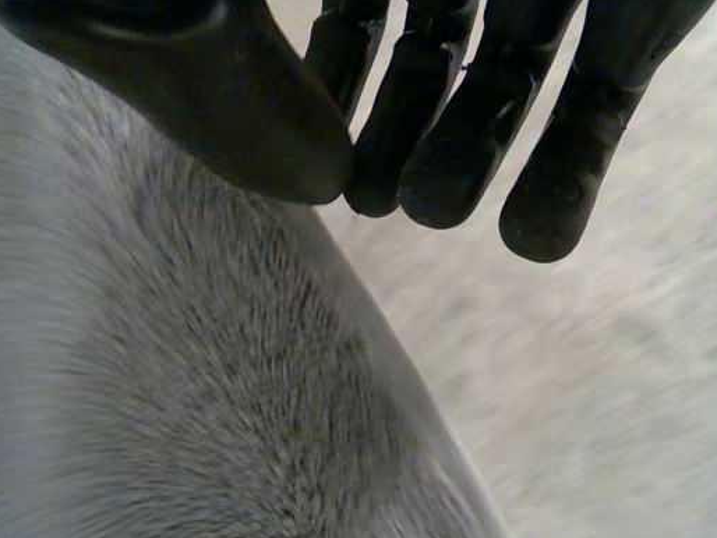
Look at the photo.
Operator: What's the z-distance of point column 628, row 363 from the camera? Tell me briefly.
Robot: Looks like 53.5 centimeters.
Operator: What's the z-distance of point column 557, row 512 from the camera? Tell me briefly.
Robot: Looks like 53.0 centimeters.
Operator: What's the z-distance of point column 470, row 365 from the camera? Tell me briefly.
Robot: Looks like 57.3 centimeters.
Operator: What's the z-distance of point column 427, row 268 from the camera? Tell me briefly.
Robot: Looks like 55.7 centimeters.
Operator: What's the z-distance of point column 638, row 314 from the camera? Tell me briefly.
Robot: Looks like 53.2 centimeters.
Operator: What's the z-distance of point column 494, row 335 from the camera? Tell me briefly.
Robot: Looks like 56.5 centimeters.
